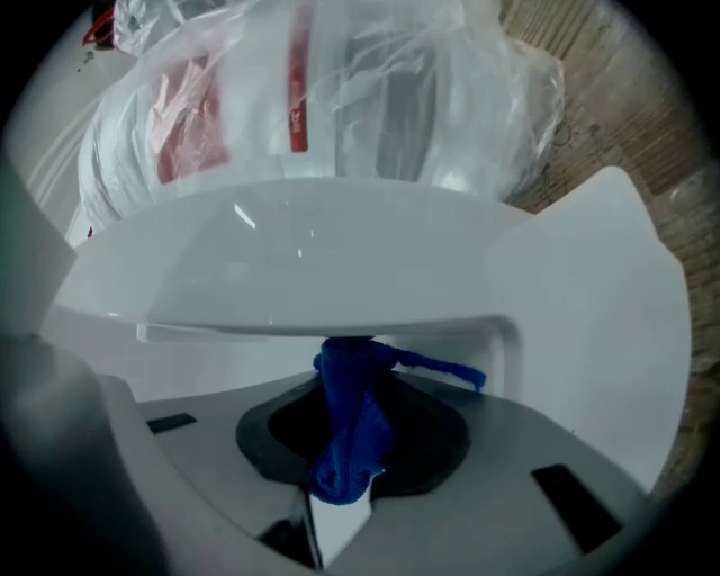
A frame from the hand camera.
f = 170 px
**Question:** So how far away from us is pixel column 240, row 152 in this picture? Round it. Use a full sentence.
**Answer:** Pixel column 240, row 152 lies at roughly 6 cm from the camera.

**Question:** Would you say pixel column 253, row 178 lies more than 4.6 cm from where the camera is?
**Answer:** Yes

**Question:** distance camera pixel column 312, row 158
Round it. Use a full sentence.
**Answer:** The camera's distance to pixel column 312, row 158 comes out to 7 cm.

**Question:** is pixel column 342, row 176 closer than 13 cm to the camera
**Answer:** Yes

**Question:** Check whether the distance from the camera to pixel column 359, row 160 is below 4.1 cm.
**Answer:** No

**Question:** How far is pixel column 374, row 414 from me, looking through this camera? Round it. Use a full sentence.
**Answer:** The depth at pixel column 374, row 414 is 8 cm.

